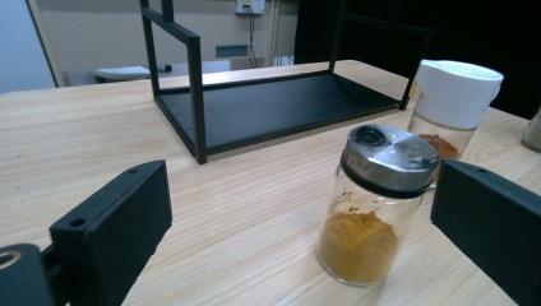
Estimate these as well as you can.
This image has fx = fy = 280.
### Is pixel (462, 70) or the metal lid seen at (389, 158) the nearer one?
the metal lid seen at (389, 158)

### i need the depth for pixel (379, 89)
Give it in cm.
68.4 centimetres

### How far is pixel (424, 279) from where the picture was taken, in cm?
23.7 centimetres

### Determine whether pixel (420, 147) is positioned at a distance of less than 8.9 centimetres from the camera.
no

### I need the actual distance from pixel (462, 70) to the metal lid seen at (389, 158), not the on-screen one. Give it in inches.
7.9 inches

